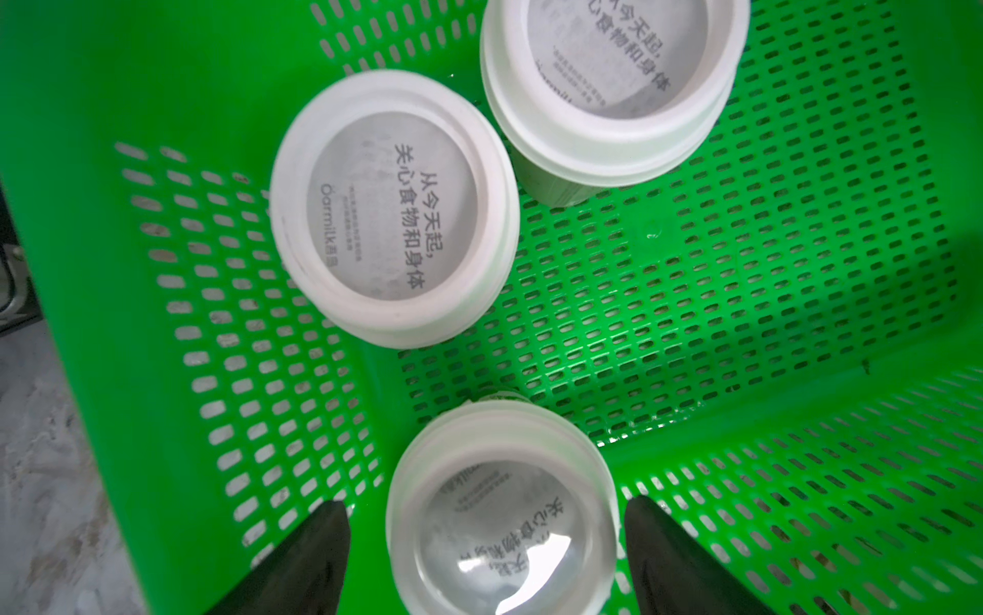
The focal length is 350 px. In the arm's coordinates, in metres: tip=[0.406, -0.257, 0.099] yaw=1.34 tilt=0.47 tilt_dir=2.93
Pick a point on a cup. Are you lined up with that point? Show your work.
Cup: pixel (499, 452)
Going straight down, the gripper lands at: (486, 507)
Error right in the picture ≈ 0.003 m
Error up in the picture ≈ 0.017 m
Picture right, in the arm's axes = (cos(yaw), sin(yaw)) = (cos(1.34), sin(1.34)) = (0.229, 0.973)
Picture up, in the arm's axes = (-sin(yaw), cos(yaw)) = (-0.973, 0.229)
Move = error right × picture right + error up × picture up = 0.003 × (0.229, 0.973) + 0.017 × (-0.973, 0.229) = (-0.016, 0.007) m
Target = tip + move = (0.406, -0.257) + (-0.016, 0.007) = (0.390, -0.250) m
Distance to move = √((-0.016)² + 0.007²) = 0.017 m
Lined up (within 0.02 m)? 0.017 < 0.02, so yes
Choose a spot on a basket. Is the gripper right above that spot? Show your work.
Basket: pixel (797, 479)
Going straight down, the gripper lands at: (486, 507)
Error right in the picture ≈ 0.123 m
Error up in the picture ≈ -0.010 m (measured parallel to the ground, though from here the point appears above the landing spot)
Picture right, in the arm's axes = (cos(yaw), sin(yaw)) = (cos(1.34), sin(1.34)) = (0.229, 0.973)
Picture up, in the arm's axes = (-sin(yaw), cos(yaw)) = (-0.973, 0.229)
Move = error right × picture right + error up × picture up = 0.123 × (0.229, 0.973) + (-0.010) × (-0.973, 0.229) = (0.038, 0.117) m
Target = tip + move = (0.406, -0.257) + (0.038, 0.117) = (0.444, -0.140) m
Distance to move = √(0.038² + 0.117²) = 0.123 m
Lined up (within 0.02 m)? 0.123 ≥ 0.02, so no
